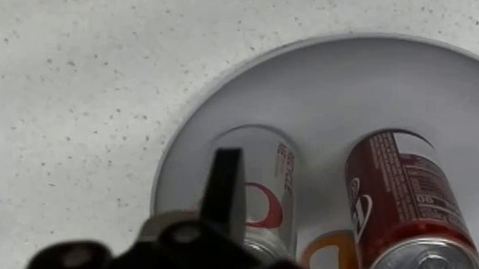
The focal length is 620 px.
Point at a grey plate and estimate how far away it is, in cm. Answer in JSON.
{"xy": [333, 88], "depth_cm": 35.8}
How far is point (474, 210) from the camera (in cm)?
39.5
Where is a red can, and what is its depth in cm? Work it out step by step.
Pixel: (415, 245)
Edges: (354, 228), (460, 210)
Size in the image = √((460 − 354)² + (228 − 210)²) = 108 px
Physical size ≈ 5.3 cm
Distance = focal length × physical size ÷ size in the image = 620 × 5.3 ÷ 108 = 30.4 cm
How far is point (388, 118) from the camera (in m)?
0.367
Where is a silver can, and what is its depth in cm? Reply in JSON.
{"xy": [268, 150], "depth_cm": 34.7}
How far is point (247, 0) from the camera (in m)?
0.337
